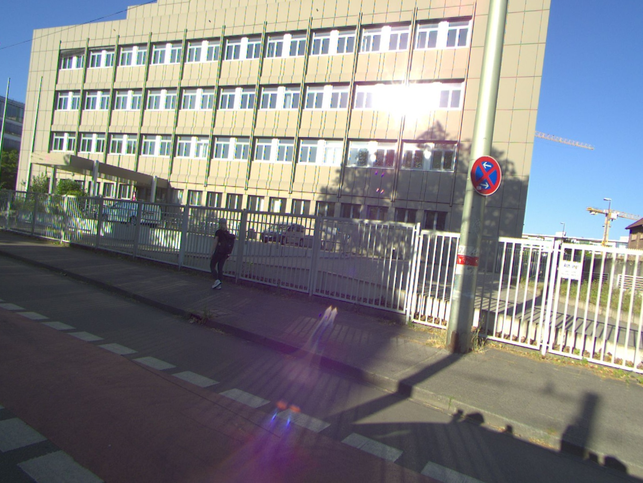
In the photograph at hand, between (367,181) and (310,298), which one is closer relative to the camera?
(310,298)

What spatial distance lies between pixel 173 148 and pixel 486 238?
3979 cm

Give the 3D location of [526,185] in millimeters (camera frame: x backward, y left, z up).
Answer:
(-27665, -14745, 3892)

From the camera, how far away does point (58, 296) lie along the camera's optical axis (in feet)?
26.0

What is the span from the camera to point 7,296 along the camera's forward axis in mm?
7372

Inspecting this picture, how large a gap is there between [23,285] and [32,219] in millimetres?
11417

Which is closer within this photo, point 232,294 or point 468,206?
point 232,294

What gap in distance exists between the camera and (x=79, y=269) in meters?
11.1

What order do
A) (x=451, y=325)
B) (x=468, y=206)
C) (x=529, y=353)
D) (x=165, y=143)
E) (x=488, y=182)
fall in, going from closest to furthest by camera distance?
(x=488, y=182)
(x=529, y=353)
(x=451, y=325)
(x=468, y=206)
(x=165, y=143)

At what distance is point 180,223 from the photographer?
12470 millimetres

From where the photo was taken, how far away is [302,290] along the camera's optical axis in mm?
9744

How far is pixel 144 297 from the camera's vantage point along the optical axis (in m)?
8.46

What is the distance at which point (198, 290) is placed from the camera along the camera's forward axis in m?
9.61

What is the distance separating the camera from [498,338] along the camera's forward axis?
7069 millimetres

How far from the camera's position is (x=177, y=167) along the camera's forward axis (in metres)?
41.2

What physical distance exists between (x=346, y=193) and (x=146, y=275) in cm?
2370

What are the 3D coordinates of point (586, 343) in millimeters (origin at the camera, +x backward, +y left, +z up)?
(-6492, -4558, -1692)

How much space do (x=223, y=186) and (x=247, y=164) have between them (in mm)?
3303

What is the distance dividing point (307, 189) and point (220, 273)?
2553cm

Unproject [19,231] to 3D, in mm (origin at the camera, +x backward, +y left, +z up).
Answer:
(-18704, 13441, 419)

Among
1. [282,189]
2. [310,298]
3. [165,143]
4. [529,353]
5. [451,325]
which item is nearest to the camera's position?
[529,353]

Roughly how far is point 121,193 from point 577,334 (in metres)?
46.4

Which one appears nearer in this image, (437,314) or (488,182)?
(488,182)
